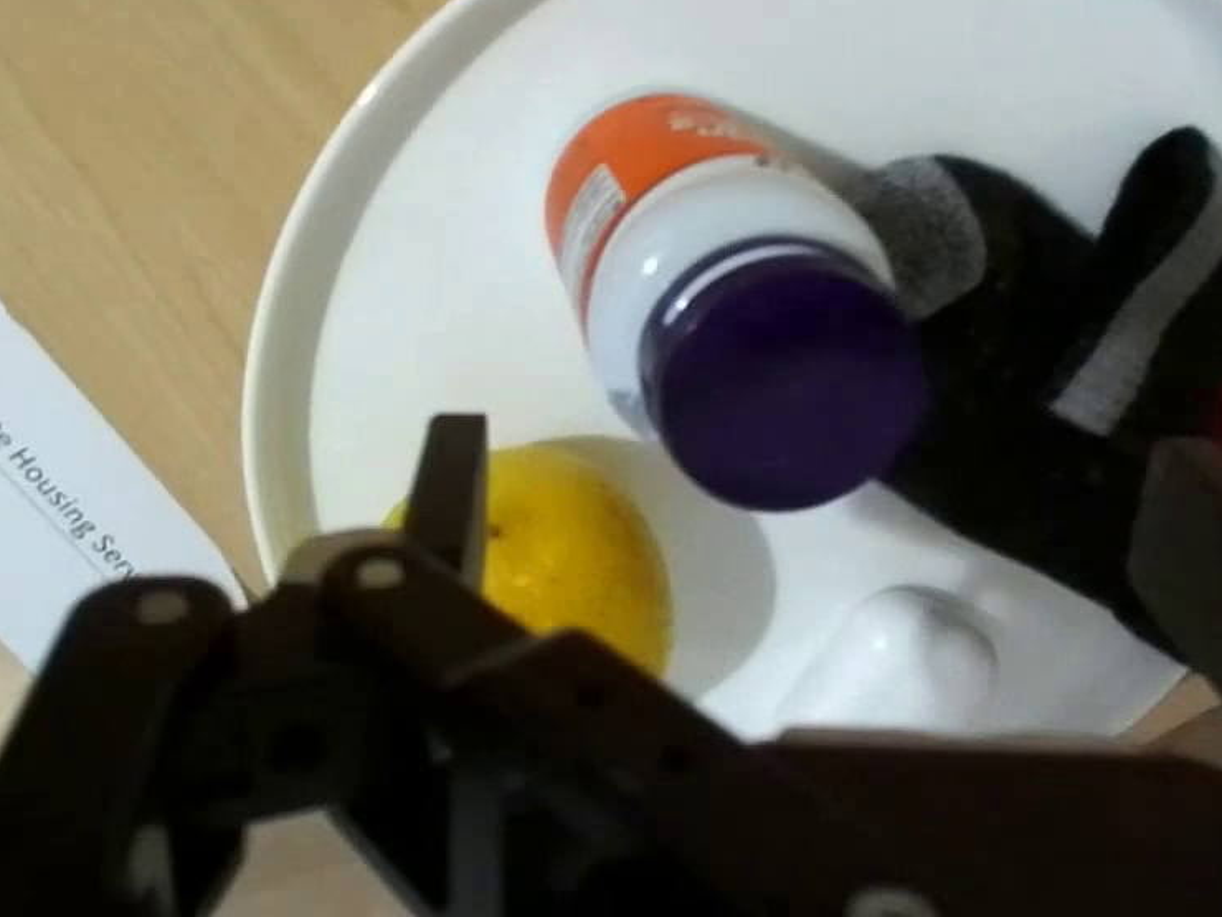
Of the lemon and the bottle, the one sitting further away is the lemon.
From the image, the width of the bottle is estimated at 5 cm.
